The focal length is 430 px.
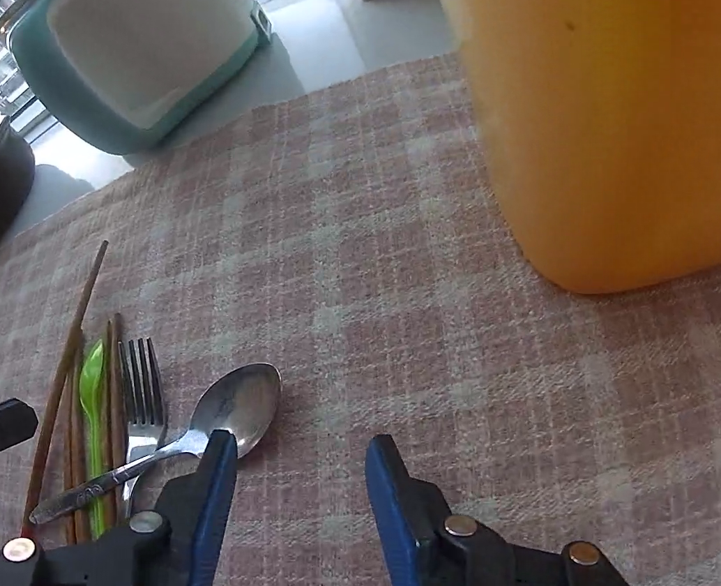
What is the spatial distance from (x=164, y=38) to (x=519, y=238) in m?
0.24

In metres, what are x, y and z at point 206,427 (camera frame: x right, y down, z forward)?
(-0.060, 0.053, 0.154)

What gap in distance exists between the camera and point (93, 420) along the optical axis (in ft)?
0.56

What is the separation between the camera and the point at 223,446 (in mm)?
101

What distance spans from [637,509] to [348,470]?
0.10 m

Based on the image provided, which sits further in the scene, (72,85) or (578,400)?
(72,85)

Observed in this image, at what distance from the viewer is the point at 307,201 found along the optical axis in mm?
196

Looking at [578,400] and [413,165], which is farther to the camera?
[413,165]

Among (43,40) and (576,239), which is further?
(43,40)

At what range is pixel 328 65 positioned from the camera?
251 mm

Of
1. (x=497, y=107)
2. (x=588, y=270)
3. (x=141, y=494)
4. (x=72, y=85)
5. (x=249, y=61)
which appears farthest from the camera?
(x=249, y=61)

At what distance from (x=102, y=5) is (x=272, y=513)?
280 millimetres

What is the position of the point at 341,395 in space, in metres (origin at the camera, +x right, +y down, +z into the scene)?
(-0.006, 0.036, 0.150)

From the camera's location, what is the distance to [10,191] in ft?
1.02

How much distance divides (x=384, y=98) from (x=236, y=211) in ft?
0.33

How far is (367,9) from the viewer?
0.906ft

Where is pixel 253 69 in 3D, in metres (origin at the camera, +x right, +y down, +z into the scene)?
(-0.072, -0.166, 0.277)

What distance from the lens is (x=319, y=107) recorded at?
8.92 inches

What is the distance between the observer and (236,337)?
0.572 ft

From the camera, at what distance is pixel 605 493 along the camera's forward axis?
110mm

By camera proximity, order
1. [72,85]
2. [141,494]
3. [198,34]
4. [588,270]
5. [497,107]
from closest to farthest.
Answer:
[497,107], [588,270], [141,494], [72,85], [198,34]

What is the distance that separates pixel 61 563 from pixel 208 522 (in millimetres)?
33

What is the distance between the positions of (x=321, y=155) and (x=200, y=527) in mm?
178
